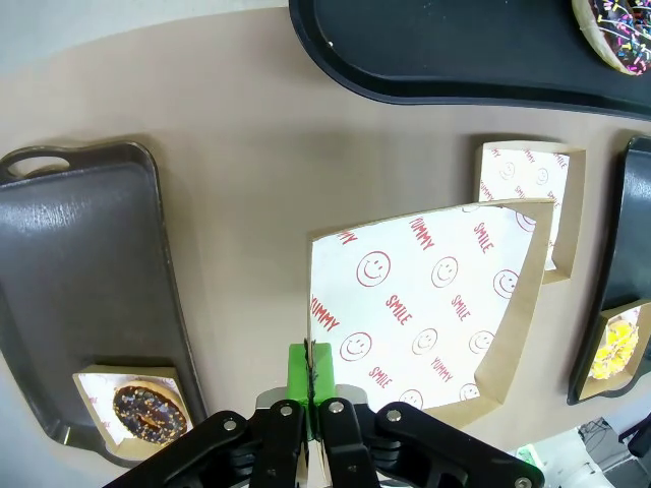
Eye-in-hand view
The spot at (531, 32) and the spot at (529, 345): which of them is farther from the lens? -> the spot at (529, 345)
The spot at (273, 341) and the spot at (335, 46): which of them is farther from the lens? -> the spot at (273, 341)
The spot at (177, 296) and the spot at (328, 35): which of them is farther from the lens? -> the spot at (177, 296)
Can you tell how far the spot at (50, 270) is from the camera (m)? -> ~0.320 m
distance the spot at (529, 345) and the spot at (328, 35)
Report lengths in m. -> ~0.413 m
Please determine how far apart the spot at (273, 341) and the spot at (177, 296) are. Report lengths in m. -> ~0.107 m
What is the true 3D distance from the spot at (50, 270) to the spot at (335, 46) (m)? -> ~0.364 m
